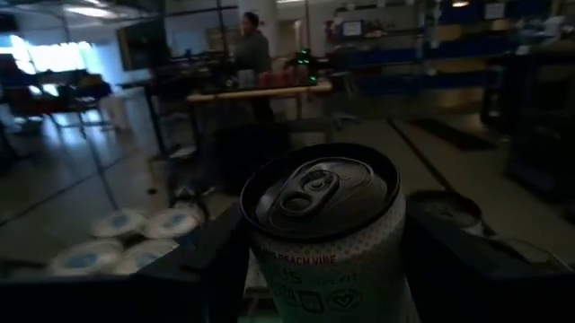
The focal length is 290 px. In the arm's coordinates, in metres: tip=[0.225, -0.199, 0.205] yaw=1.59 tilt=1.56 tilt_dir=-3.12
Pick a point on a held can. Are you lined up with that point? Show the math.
Held can: pixel (325, 228)
Spot straight below the gripper: (317, 212)
Error right in the image ~ 0.001 m
Error up in the image ~ -0.025 m
Image right, in the arm's axes = (cos(yaw), sin(yaw)) = (cos(1.59), sin(1.59)) = (-0.019, 1.000)
Image up, in the arm's axes = (-sin(yaw), cos(yaw)) = (-1.000, -0.019)
Move = error right * image right + error up * image up = 0.001 * (-0.019, 1.000) + (-0.025) * (-1.000, -0.019) = (0.025, 0.001) m
New position = tip + move = (0.225, -0.199) + (0.025, 0.001) = (0.250, -0.198) m
Length of the move = sqrt(0.025**2 + 0.001**2) = 0.025 m
Lined up (within 0.02 m)? 0.025 >= 0.02, so no
